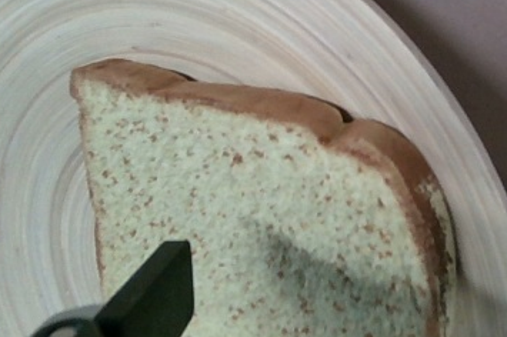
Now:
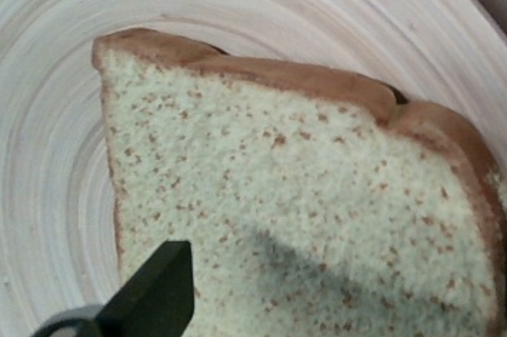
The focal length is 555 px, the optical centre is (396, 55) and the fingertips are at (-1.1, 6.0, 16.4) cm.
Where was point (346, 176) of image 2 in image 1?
[296, 190]
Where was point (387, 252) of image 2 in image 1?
[336, 260]
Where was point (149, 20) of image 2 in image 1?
[121, 52]
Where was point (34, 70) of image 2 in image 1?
[17, 100]
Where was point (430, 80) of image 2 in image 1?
[367, 101]
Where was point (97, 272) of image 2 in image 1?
[80, 289]
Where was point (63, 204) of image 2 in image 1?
[46, 226]
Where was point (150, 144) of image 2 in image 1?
[125, 166]
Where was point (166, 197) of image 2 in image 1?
[140, 215]
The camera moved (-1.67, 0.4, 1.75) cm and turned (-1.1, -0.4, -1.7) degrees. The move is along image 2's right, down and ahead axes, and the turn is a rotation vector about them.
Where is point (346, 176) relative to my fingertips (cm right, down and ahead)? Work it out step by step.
Match in image 1: (296, 190)
Lens distortion: small
With the camera's turn undone = (296, 190) rotated by (1.1, 0.4, 1.7) degrees = (297, 176)
Parallax in x = 297 - 346 = -49 px
Pixels from centre = 297 - 396 = -99 px
Depth = (focal length * move right - pixels from centre * move ahead) / parallax = (555 * (-1.67) - (-99) * 1.75) / (-49) = (-926.85 - (-173.25)) / (-49) = -753.6 / (-49) = 15.4 cm
Right of the camera = (x - centre x) * depth / focal length = (346 - 396) * 15.4 / 555 = -1.4 cm
Down from the camera = (y - centre y) * depth / focal length = (176 - 55) * 15.4 / 555 = 3.4 cm
From the fingertips = (right, down, depth) - fingertips = (-1.4, 3.4, 15.4) - (-1.1, 6.0, 16.4) = (-0.3, -2.6, -1.0) cm
If I closed now, would that point be between the fingertips? no
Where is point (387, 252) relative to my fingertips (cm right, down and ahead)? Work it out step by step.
Match in image 1: (336, 260)
Lens distortion: small
With the camera's turn undone = (336, 260) rotated by (1.1, 0.4, 1.7) degrees = (334, 246)
Parallax in x = 334 - 387 = -53 px
Pixels from centre = 334 - 396 = -62 px
Depth = (focal length * move right - pixels from centre * move ahead) / parallax = (555 * (-1.67) - (-62) * 1.75) / (-53) = (-926.85 - (-108.5)) / (-53) = -818.35 / (-53) = 15.4 cm
Right of the camera = (x - centre x) * depth / focal length = (387 - 396) * 15.4 / 555 = -0.2 cm
Down from the camera = (y - centre y) * depth / focal length = (252 - 55) * 15.4 / 555 = 5.5 cm
From the fingertips = (right, down, depth) - fingertips = (-0.2, 5.5, 15.4) - (-1.1, 6.0, 16.4) = (0.9, -0.5, -1.0) cm
If I closed now, would that point be between the fingertips? yes
